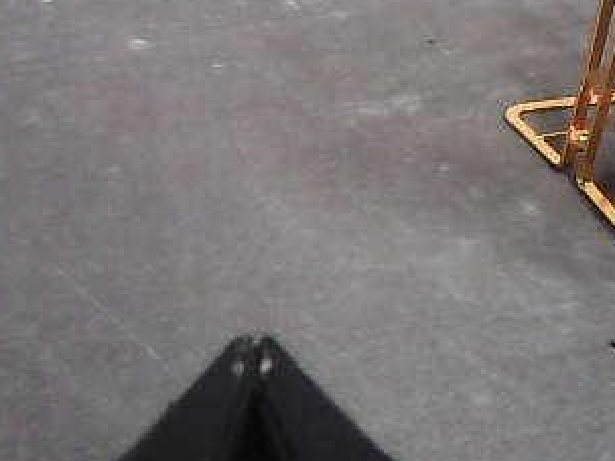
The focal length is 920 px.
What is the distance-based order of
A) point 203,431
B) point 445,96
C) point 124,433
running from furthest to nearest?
1. point 445,96
2. point 124,433
3. point 203,431

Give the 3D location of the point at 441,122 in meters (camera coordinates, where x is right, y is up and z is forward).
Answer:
(0.064, 0.052, 0.442)

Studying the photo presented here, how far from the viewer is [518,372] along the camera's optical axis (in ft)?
1.013

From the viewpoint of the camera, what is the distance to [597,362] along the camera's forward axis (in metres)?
0.314

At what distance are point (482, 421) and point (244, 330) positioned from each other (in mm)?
83

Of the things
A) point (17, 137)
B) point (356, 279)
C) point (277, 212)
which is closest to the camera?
point (356, 279)

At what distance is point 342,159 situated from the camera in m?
0.410

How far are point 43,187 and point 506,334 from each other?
19.5 cm

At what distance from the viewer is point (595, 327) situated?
32.8cm

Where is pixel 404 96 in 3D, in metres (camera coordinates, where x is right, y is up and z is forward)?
(0.049, 0.067, 0.462)

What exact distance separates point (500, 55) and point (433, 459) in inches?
11.32

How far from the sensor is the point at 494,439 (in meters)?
0.285

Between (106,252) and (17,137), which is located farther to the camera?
(17,137)

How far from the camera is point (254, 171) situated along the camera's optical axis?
39.9 cm

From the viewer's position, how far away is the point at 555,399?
300 mm

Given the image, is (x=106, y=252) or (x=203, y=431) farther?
(x=106, y=252)

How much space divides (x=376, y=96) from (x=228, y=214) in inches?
4.98

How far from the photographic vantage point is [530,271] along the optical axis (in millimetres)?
353

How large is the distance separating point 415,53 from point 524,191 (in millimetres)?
138

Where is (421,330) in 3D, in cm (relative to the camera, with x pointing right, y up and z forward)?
(3.9, -3.4, 32.3)

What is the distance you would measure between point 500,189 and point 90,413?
7.89 inches

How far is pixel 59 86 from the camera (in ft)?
1.486
